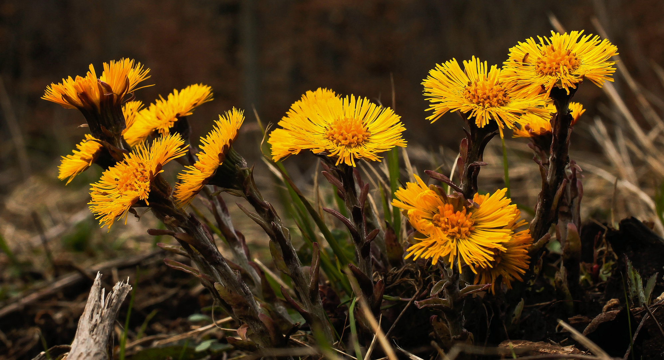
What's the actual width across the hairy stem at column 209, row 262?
Best guess: 0.6 cm.

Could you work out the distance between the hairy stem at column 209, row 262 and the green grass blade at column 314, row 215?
That's roughly 3.1 cm.

